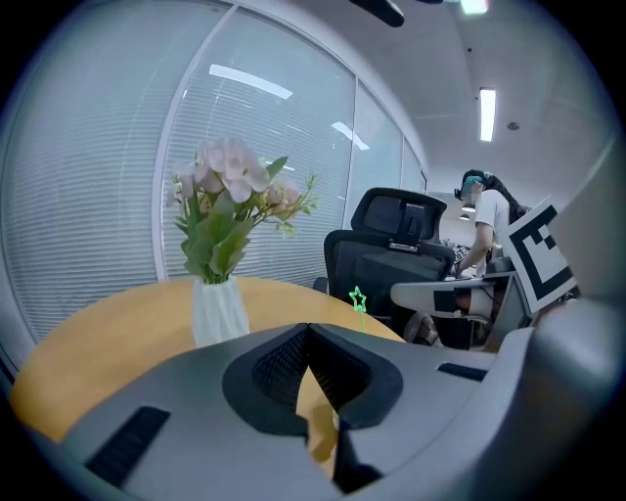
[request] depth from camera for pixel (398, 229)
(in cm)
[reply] Estimated at 41.6 cm.
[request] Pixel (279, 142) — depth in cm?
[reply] It's roughly 65.8 cm from the lens.
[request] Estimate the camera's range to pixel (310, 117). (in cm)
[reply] It's about 71.7 cm away.
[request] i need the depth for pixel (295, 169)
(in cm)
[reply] Depth: 75.9 cm.
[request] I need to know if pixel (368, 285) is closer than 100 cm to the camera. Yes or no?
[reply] yes
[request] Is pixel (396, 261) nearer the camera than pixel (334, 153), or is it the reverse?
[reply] Pixel (396, 261) is closer.
